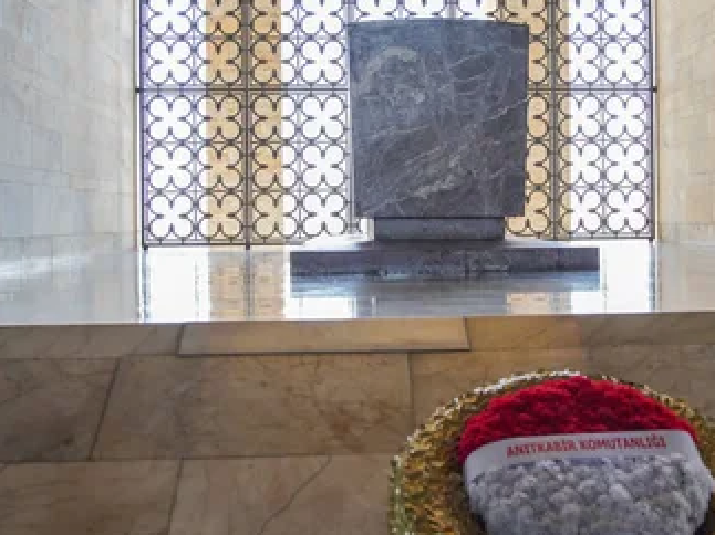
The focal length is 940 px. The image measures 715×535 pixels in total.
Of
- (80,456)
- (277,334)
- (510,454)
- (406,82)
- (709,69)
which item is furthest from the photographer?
(709,69)

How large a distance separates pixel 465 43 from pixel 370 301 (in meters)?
2.90

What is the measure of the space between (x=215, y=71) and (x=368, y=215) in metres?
4.58

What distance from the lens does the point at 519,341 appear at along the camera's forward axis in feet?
10.1

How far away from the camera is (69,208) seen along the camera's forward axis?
331 inches

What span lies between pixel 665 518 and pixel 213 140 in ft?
28.6

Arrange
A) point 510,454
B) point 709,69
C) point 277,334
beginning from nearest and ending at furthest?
point 510,454
point 277,334
point 709,69

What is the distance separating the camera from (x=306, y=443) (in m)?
2.66

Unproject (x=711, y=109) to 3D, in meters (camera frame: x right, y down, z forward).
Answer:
(3.49, -1.56, 8.98)

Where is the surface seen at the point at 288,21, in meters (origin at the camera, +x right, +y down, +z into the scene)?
(-0.74, -2.68, 10.23)

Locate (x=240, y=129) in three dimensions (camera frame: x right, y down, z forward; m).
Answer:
(-1.26, -1.50, 10.25)

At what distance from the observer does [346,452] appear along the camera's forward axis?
262cm

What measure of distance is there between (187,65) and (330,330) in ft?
25.4

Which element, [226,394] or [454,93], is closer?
[226,394]

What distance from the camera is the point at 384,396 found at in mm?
2830

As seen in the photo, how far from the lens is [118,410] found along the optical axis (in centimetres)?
282

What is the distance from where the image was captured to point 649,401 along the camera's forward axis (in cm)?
236

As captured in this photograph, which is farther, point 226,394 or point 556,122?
point 556,122

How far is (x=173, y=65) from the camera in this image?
10.3m

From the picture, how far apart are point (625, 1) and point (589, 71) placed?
93cm

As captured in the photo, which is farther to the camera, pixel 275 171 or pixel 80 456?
pixel 275 171

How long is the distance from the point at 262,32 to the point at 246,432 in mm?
8462

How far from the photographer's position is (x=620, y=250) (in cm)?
840
